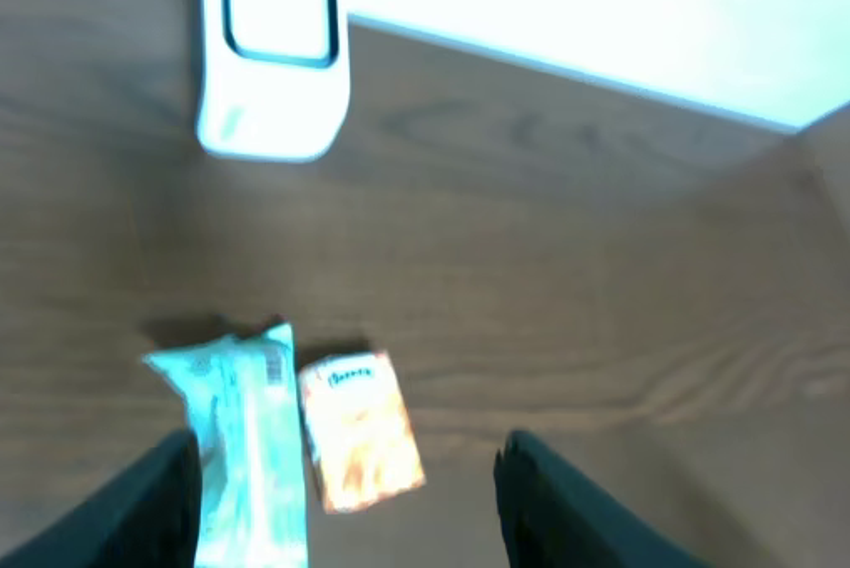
### Looking at the yellow snack bag at (x=362, y=441), how wide is it?
Maybe 5.7 cm.

